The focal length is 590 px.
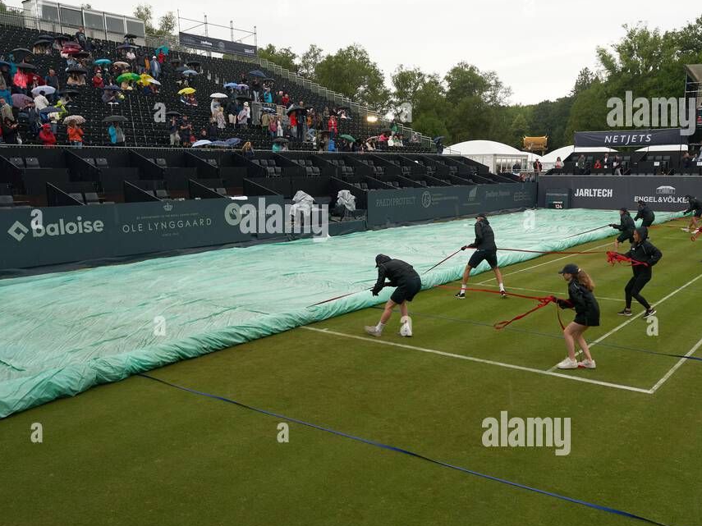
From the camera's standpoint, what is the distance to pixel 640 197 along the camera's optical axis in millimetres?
36444

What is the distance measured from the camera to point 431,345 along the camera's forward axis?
36.0 ft

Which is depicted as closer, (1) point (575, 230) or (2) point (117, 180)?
(2) point (117, 180)

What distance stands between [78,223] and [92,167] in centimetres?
517

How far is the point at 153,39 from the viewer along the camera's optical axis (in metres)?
47.8

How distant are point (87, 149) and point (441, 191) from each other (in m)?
18.7

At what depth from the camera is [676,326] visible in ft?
41.1

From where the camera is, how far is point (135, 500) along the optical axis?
577cm

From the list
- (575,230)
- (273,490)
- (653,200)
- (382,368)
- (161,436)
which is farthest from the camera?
(653,200)

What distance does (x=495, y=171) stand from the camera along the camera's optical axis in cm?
6006

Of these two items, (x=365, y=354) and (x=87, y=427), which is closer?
(x=87, y=427)

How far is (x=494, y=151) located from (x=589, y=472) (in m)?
55.7

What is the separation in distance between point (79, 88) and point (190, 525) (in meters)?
30.0

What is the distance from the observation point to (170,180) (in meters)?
24.8

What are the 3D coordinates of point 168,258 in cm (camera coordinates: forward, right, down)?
(1922, -618, -14)

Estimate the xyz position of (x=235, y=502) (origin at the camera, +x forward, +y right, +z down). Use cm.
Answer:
(581, -117, 241)

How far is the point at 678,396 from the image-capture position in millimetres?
8855

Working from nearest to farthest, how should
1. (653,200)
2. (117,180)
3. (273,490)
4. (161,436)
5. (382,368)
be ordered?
(273,490) → (161,436) → (382,368) → (117,180) → (653,200)

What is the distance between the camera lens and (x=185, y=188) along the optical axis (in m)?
25.0

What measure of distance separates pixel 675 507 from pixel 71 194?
19869 mm

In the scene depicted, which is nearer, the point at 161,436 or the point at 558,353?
the point at 161,436

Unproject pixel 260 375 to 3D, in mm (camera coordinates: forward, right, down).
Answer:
(9283, -1462, 1798)

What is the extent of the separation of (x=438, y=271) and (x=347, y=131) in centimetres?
3192
